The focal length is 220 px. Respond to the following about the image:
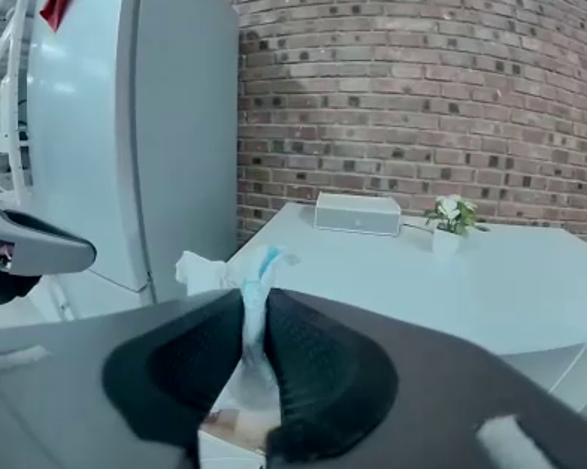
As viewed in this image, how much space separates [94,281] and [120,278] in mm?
141

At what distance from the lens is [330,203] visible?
66.5cm

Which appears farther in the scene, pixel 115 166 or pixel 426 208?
pixel 426 208

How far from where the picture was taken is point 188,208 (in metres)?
0.569

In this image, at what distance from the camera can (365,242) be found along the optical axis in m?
0.612

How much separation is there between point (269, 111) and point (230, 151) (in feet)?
0.740

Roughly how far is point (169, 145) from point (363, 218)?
0.546m

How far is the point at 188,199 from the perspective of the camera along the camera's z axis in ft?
1.838

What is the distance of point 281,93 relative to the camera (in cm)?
73.9

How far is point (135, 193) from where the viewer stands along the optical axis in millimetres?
368

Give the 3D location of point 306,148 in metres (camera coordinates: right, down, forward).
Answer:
(0.057, -0.318, 0.808)

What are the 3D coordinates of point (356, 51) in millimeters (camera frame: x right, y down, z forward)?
(248, -621, 626)

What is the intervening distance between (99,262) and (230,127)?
59.4 cm

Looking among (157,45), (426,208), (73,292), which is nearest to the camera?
(157,45)

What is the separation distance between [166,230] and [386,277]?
1.642 feet

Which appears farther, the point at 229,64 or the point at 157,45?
the point at 229,64

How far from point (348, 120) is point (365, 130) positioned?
0.070 m

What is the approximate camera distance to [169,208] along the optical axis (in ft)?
1.598

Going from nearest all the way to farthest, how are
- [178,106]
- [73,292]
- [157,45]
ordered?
[157,45], [178,106], [73,292]

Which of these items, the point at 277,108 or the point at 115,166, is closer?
the point at 115,166

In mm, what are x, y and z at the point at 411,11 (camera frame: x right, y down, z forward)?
(462, -739, 521)

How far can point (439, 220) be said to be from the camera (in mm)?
542

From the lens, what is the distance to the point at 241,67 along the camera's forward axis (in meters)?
0.722
